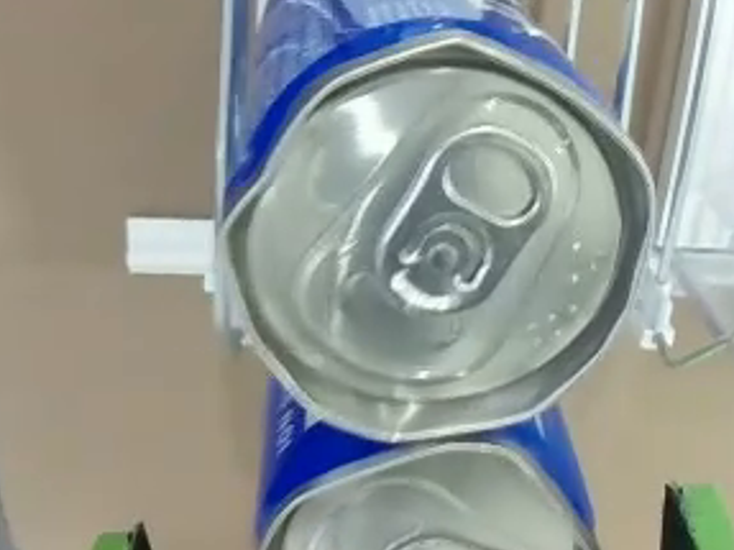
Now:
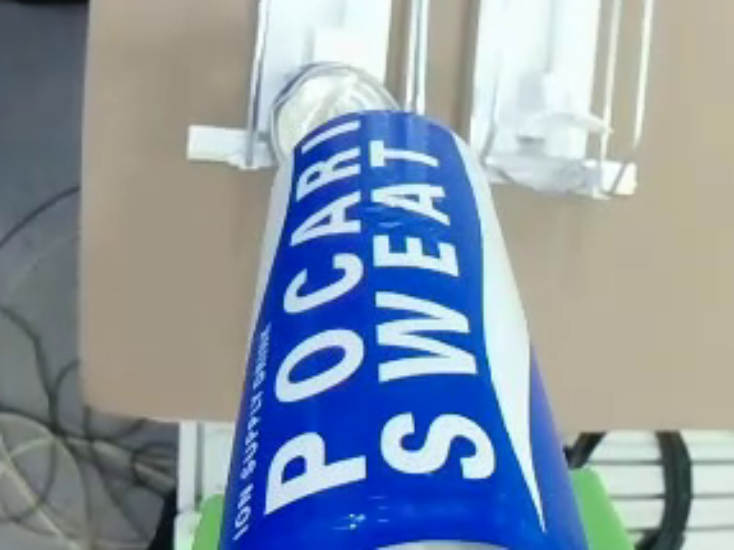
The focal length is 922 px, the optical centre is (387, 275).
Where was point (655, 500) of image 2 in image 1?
out of view
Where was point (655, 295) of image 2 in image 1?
out of view
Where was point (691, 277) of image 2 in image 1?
out of view
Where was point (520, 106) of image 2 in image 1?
out of view
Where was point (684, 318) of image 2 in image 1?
out of view
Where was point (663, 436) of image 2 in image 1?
out of view
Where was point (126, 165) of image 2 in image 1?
[36, 283]
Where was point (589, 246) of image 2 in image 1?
out of view
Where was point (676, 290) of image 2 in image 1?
out of view
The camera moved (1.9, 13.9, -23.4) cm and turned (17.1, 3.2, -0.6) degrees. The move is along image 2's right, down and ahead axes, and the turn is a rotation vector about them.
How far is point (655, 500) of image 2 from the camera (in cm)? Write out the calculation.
In image 1: out of view, so can't triangulate
Depth: about 71.7 cm
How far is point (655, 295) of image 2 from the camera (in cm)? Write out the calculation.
In image 1: out of view, so can't triangulate
Depth: about 53.3 cm
